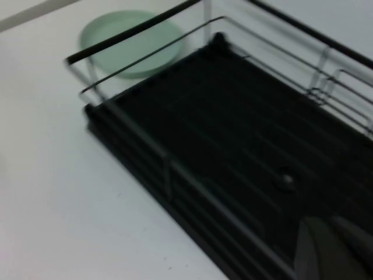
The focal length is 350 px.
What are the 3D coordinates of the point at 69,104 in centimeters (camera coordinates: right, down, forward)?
(-17.0, -6.0, 53.5)

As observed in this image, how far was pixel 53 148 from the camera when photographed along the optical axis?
493mm

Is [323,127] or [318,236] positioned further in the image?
[323,127]

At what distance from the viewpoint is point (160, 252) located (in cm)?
41.7

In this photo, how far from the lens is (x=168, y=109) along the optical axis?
52.2 centimetres

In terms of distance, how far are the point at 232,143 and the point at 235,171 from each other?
44mm

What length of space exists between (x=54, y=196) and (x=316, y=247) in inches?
16.27

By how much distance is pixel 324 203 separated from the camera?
44.3 centimetres

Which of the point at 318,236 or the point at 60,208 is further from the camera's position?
the point at 60,208

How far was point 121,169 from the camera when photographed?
479mm

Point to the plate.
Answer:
(131,41)

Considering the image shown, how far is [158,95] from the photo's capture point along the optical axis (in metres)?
0.537

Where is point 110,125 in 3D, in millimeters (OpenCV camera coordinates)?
(-96, -26, 475)

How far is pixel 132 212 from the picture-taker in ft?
1.456

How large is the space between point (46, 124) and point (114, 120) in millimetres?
112

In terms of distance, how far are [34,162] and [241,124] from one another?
29.4 centimetres

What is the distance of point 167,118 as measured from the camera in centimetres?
51.4

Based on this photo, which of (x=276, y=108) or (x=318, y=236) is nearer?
(x=318, y=236)
